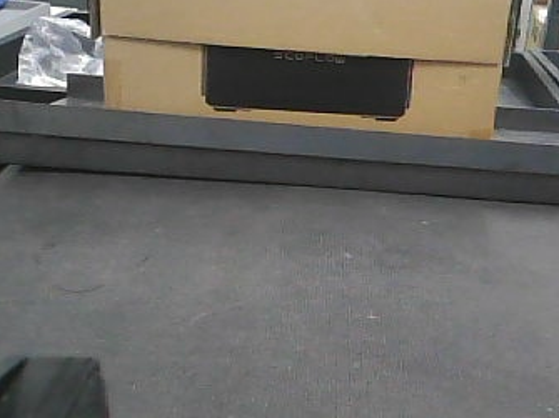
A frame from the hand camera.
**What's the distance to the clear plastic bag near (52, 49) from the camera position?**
Approx. 142.3 cm

